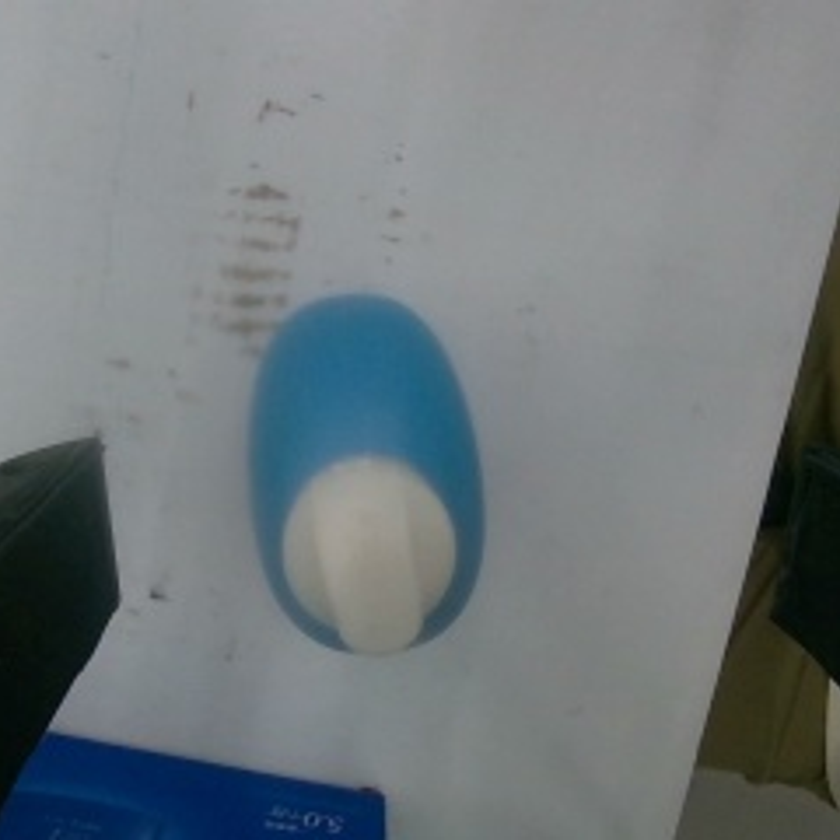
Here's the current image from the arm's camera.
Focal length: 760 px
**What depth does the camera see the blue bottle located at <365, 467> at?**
147 mm.

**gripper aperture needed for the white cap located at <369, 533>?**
33 mm.

